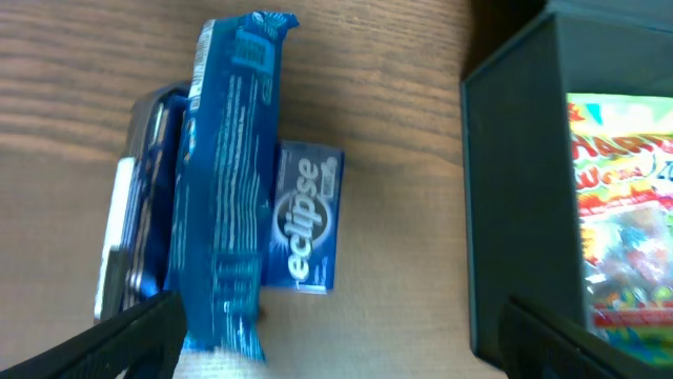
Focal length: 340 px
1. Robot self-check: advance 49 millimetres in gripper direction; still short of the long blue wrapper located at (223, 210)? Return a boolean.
true
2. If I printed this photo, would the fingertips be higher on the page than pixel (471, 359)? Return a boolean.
True.
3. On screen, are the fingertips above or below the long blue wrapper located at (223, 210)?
In the picture, the fingertips are below the long blue wrapper located at (223, 210).
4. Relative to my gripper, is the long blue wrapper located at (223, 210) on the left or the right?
Hmm, left.
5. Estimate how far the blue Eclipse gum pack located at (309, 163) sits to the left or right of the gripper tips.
Best guess: 1.5 centimetres left.
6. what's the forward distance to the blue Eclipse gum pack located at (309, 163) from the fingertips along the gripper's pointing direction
Close to 10.2 centimetres.
